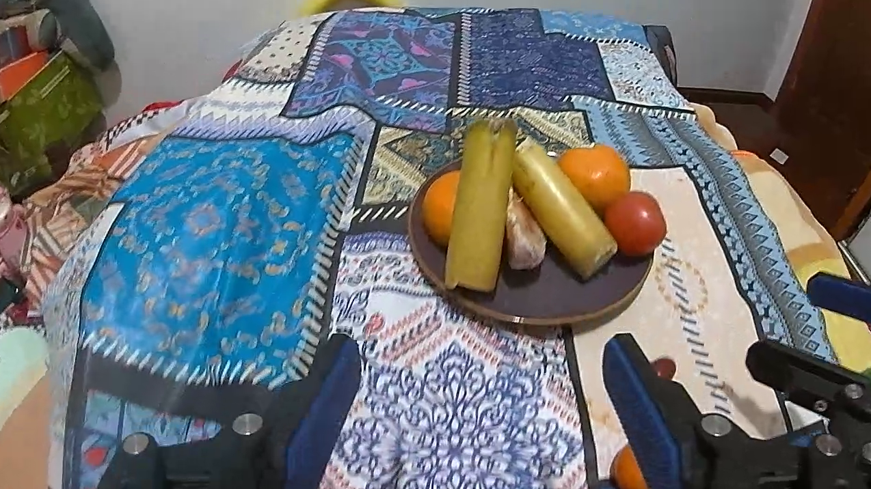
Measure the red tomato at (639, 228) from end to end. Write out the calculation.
True size ≈ 4.7 cm
Endpoints: (621, 195), (652, 251)
Apparent size = sqrt((652 - 621)^2 + (251 - 195)^2) = 64 px
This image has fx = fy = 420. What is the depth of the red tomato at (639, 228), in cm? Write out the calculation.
Depth = focal length * true size / apparent size = 420 * 4.7 / 64 = 30.8 cm
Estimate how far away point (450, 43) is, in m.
0.563
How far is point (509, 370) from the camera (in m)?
0.253
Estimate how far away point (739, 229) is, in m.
0.363
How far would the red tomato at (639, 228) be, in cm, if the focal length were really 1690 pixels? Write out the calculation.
Depth = focal length * true size / apparent size = 1690 * 4.7 / 64 = 124.1 cm
